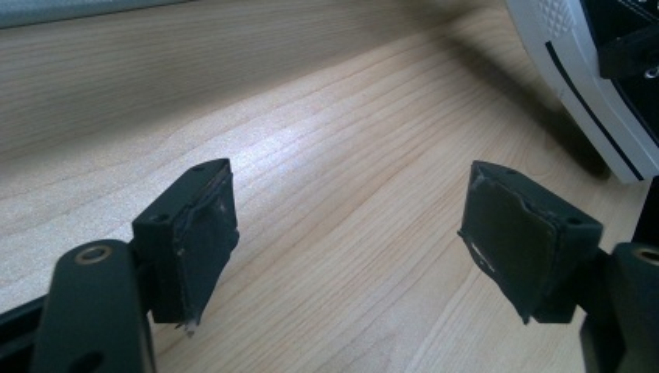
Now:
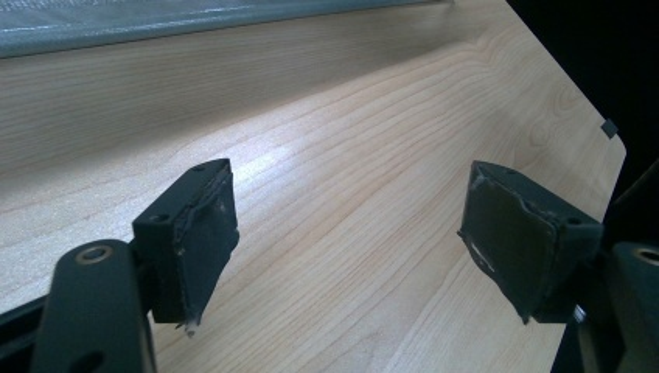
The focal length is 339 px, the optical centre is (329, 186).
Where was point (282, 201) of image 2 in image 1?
[287, 189]
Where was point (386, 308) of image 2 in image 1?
[404, 306]
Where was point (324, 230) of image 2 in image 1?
[335, 221]
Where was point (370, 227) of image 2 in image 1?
[387, 216]
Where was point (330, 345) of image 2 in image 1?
[342, 349]
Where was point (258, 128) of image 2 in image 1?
[261, 107]
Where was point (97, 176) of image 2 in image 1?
[78, 165]
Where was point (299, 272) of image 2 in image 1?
[307, 269]
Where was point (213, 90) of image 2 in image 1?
[210, 66]
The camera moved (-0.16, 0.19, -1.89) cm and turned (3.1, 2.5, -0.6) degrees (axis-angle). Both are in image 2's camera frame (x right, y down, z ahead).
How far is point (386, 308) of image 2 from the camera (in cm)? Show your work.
In image 1: (404, 306)
Lens distortion: small
Corrected for the turn = (404, 306) rotated by (-3.1, -2.5, 0.6) degrees = (389, 327)
Shift in y = 327 - 308 = 19 px
Pixels from centre = 327 - 186 = 141 px
Depth = (focal length × move down - pixels from centre × move ahead) / shift = (339 × 0.19 - 141 × (-1.89)) / 19 = (64.41 - (-266.49)) / 19 = 330.9 / 19 = 17.4 cm
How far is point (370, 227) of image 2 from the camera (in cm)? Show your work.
In image 1: (387, 216)
Lens distortion: small
Corrected for the turn = (387, 216) rotated by (-3.1, -2.5, 0.6) degrees = (372, 235)
Shift in y = 235 - 227 = 8 px, too small to triangulate
Estimated depth ≈ 19.3 cm
